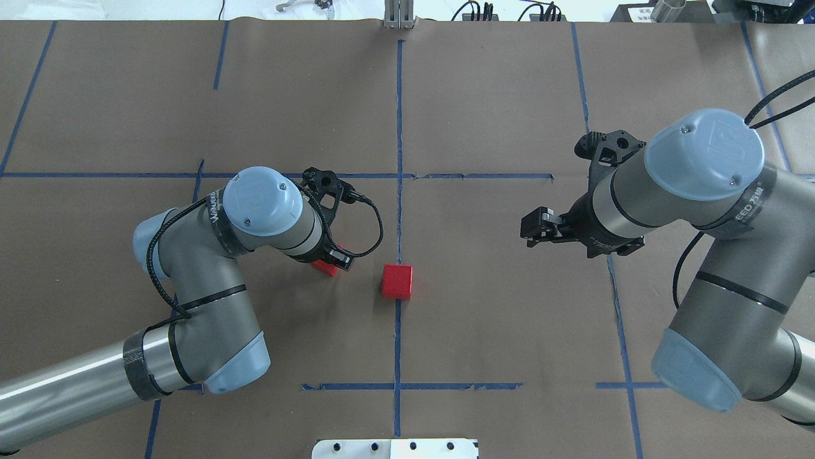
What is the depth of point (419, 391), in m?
0.757
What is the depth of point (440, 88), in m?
0.976
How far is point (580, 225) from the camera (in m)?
0.525
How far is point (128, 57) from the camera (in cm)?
99.3
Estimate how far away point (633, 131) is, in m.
0.938
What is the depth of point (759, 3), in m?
1.180
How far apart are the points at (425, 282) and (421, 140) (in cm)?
30.3
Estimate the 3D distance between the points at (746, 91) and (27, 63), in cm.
158.4
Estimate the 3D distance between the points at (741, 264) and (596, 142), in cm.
20.6
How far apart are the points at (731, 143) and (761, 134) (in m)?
0.769
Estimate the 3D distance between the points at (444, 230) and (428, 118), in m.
0.253
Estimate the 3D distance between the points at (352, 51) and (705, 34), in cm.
81.5
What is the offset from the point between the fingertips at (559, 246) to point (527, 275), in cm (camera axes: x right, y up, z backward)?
-0.5, -5.9, -16.2
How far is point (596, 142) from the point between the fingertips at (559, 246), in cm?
18.6
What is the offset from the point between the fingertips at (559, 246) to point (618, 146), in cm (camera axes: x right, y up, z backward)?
2.4, 12.4, 13.7
